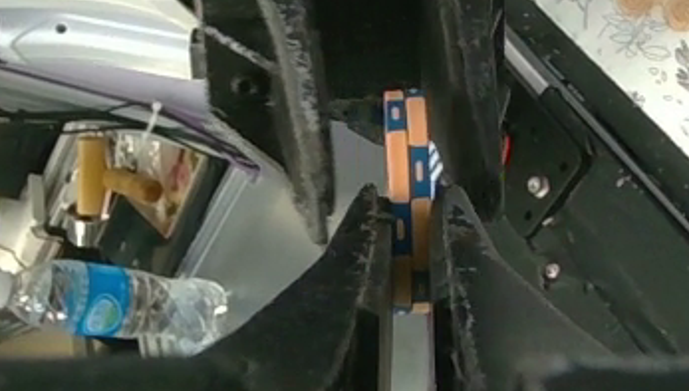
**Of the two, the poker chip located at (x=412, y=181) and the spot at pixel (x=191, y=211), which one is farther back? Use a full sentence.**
Between the poker chip located at (x=412, y=181) and the spot at pixel (x=191, y=211), the greater distance from the camera belongs to the spot at pixel (x=191, y=211).

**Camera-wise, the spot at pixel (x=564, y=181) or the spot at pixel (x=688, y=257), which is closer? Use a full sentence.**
Of the spot at pixel (x=564, y=181) and the spot at pixel (x=688, y=257), nearest the camera position is the spot at pixel (x=688, y=257).

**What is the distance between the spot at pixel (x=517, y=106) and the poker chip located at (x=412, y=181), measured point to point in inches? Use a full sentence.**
distance from the spot at pixel (x=517, y=106) to the poker chip located at (x=412, y=181) is roughly 17.8 inches

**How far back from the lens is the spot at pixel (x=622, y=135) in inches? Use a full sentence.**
From the lens, the spot at pixel (x=622, y=135) is about 19.8 inches away.

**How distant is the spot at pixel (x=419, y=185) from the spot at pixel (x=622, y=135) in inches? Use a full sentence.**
The distance separating the spot at pixel (x=622, y=135) and the spot at pixel (x=419, y=185) is roughly 15.7 inches.

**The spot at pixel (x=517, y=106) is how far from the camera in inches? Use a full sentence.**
The camera sees the spot at pixel (x=517, y=106) at a depth of 22.7 inches.

